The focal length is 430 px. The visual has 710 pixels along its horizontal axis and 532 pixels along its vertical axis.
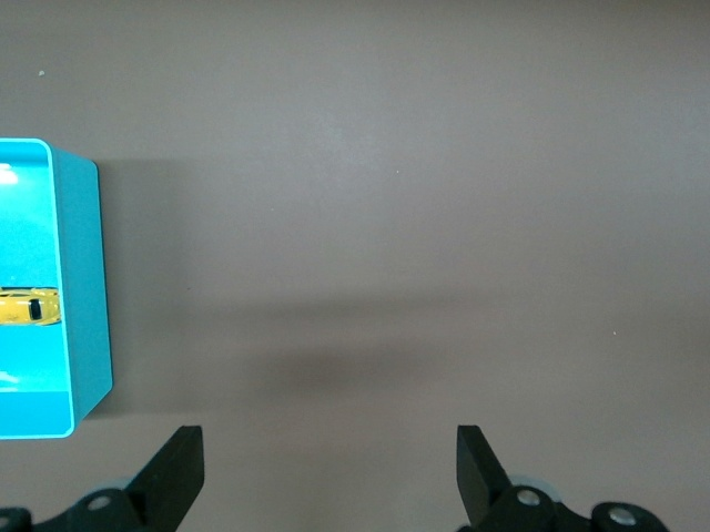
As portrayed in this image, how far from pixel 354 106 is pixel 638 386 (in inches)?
21.82

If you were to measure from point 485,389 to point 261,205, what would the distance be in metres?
0.394

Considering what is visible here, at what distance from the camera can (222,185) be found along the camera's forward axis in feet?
1.768

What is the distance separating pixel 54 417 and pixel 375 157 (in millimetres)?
497

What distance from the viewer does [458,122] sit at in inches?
21.36

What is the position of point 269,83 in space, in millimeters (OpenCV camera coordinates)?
(-109, -229, 524)

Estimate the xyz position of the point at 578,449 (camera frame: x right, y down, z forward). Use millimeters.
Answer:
(320, 260, 620)

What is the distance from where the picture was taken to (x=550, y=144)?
553 millimetres

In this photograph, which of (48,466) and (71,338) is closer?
(71,338)

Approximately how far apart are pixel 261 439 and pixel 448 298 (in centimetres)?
32.2

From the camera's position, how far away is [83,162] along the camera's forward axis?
49.4 centimetres

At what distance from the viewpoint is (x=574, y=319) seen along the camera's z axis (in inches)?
23.23

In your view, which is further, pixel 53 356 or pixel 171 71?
pixel 53 356

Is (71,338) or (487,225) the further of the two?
(487,225)

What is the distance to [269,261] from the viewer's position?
55.6 cm

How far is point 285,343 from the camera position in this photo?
1.880 feet

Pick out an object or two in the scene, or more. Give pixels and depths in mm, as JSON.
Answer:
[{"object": "bin", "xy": [88, 287], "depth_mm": 502}]

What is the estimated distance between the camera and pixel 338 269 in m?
0.563
